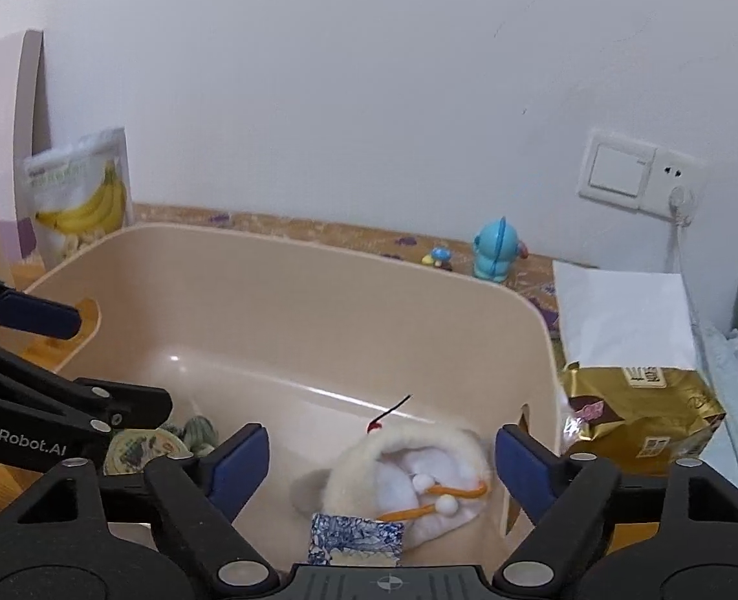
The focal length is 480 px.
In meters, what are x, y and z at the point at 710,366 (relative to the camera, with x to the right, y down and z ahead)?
(0.332, 0.062, 0.381)

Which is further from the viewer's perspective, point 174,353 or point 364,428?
point 174,353

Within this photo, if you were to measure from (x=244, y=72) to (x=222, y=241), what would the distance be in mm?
333

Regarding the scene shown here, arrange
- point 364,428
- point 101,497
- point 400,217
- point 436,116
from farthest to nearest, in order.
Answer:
point 400,217
point 436,116
point 364,428
point 101,497

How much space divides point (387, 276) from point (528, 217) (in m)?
0.355

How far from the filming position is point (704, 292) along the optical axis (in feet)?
1.918

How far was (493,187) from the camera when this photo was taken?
1.874 ft

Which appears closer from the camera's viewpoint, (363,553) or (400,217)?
(363,553)

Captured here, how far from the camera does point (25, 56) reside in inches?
19.94

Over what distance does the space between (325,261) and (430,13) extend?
35.5 cm

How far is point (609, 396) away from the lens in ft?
0.910

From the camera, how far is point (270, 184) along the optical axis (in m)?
0.616

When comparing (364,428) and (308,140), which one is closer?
(364,428)

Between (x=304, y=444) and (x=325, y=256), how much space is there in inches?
4.88

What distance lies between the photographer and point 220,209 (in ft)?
2.107

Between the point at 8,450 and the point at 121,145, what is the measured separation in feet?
1.431

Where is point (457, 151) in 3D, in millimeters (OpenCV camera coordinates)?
(105, -180, 555)

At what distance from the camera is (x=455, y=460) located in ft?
0.840

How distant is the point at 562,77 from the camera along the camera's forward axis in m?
0.483

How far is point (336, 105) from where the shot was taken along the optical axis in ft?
1.800

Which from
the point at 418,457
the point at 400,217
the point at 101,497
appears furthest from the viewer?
the point at 400,217

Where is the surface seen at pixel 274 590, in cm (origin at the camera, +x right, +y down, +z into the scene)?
(-1.3, 3.8, 5.4)

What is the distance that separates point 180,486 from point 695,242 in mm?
684
